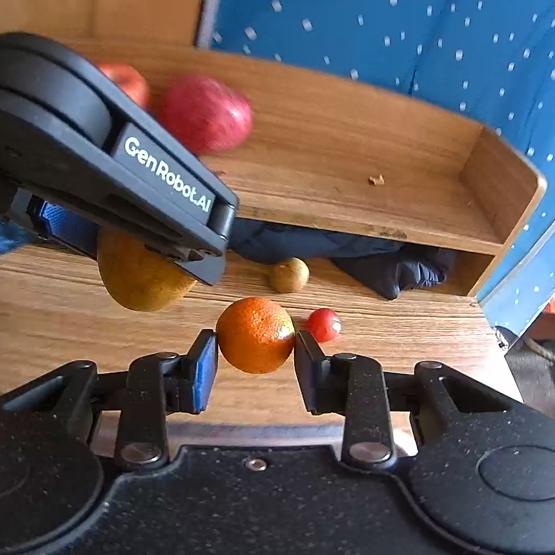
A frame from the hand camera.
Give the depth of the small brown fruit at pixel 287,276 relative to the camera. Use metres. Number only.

0.290

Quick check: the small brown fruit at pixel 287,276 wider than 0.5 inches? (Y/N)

Y

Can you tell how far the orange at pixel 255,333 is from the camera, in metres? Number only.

0.132

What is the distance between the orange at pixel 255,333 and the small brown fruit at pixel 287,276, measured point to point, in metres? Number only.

0.160

